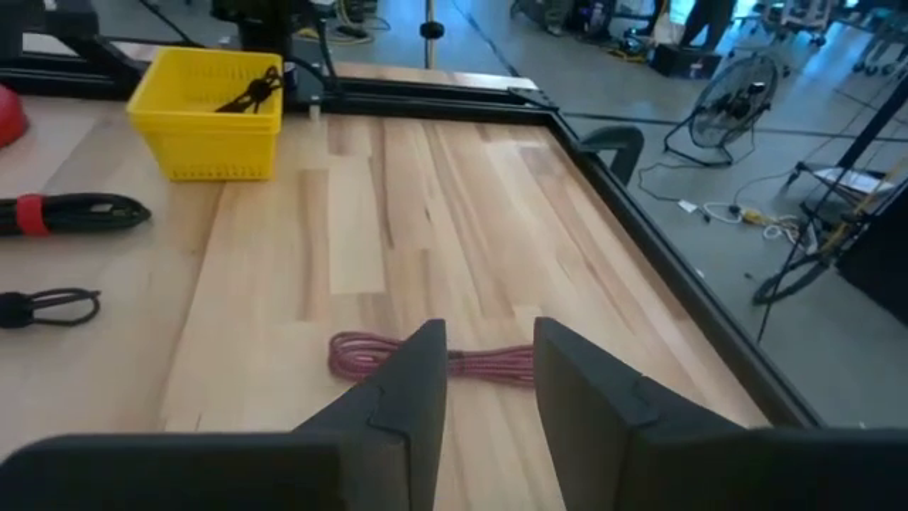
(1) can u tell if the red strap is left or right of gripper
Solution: It's left for the red strap.
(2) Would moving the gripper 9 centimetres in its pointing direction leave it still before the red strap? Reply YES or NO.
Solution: YES
